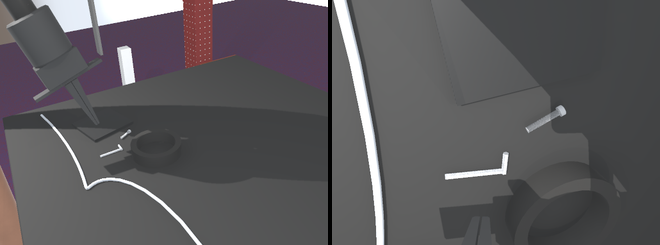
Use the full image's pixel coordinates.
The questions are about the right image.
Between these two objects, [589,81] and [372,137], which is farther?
[589,81]

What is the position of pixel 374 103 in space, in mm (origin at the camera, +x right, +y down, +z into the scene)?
(-72, -11, 144)

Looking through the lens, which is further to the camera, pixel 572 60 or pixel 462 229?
pixel 462 229

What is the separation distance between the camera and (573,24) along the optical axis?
0.15 m

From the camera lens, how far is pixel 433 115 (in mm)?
157

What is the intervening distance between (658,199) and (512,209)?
0.581 feet

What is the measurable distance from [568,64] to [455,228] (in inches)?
6.16

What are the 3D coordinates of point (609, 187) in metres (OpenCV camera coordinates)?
(0.092, 0.053, 0.197)

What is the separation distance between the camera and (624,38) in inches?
6.76

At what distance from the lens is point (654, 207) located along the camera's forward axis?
27.0 centimetres

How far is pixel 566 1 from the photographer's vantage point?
0.471ft

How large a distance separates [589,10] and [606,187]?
5.28 inches

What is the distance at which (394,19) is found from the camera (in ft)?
0.42

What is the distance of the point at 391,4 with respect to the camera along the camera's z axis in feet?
0.41

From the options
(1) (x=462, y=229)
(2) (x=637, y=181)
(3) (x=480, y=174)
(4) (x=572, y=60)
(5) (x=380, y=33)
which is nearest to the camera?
(5) (x=380, y=33)

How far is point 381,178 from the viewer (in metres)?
0.17

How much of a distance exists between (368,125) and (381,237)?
9.1cm
